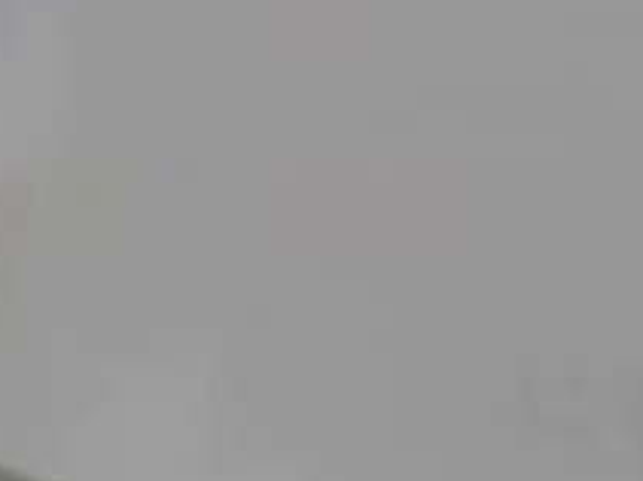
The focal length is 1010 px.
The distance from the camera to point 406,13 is 68.4 centimetres.
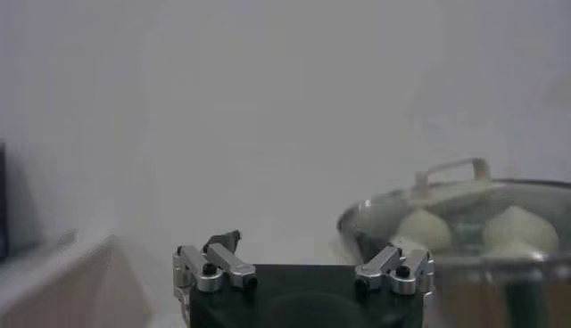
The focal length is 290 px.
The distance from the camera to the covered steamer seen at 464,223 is 43.8 centimetres.
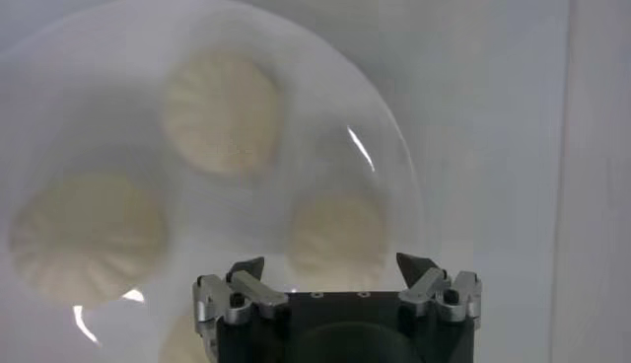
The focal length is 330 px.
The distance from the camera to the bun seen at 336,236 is 26.2 centimetres.
